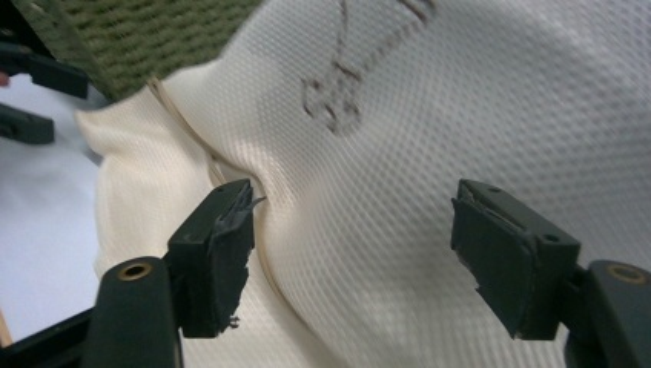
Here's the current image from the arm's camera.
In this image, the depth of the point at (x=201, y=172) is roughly 9.4 in.
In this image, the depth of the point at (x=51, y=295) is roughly 7.8 in.
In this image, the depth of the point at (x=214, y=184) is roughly 9.0 in.
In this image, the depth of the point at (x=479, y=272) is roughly 3.4 in.
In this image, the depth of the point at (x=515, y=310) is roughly 2.9 in.
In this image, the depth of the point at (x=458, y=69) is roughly 5.9 in.
